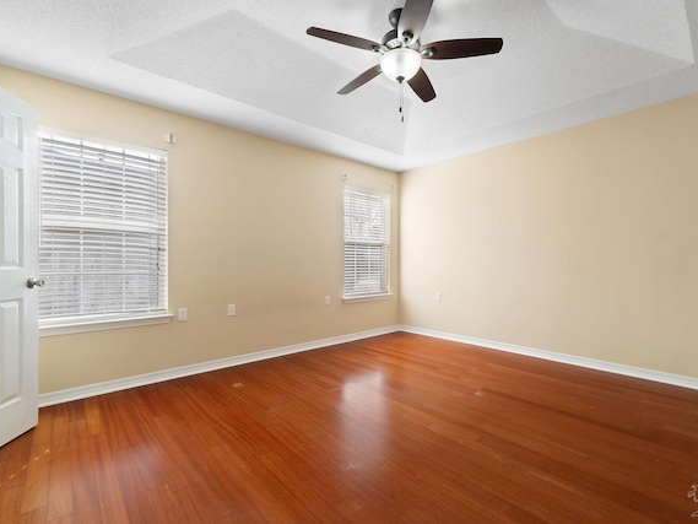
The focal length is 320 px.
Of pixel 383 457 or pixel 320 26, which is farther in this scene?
pixel 320 26

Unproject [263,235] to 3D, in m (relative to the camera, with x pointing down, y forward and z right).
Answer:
(-0.32, 3.82, -0.99)

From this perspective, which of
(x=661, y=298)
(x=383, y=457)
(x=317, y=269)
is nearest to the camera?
(x=383, y=457)

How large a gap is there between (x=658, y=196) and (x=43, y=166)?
5385 mm

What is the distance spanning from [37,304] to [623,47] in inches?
184

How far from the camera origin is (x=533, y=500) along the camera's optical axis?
1.48 meters

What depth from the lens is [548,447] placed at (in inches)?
74.7

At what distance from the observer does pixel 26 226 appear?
228 cm

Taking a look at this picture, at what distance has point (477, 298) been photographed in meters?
4.27

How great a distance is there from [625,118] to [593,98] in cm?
60

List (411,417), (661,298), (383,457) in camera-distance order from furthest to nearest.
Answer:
(661,298)
(411,417)
(383,457)

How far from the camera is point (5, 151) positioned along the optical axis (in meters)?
2.15

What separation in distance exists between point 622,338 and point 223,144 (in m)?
4.62

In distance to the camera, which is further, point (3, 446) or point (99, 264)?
point (99, 264)

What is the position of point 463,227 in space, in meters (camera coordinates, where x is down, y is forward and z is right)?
(-0.48, 4.43, 1.61)

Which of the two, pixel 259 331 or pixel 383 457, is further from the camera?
pixel 259 331

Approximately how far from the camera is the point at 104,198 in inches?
115

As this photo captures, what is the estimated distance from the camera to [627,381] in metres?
2.92

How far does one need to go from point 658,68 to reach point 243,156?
12.6ft

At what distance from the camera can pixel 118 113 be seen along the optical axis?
2982 millimetres

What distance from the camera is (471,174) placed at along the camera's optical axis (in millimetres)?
4329

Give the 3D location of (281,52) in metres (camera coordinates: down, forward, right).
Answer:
(-1.68, 2.60, -0.53)

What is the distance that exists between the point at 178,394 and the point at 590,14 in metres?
4.29
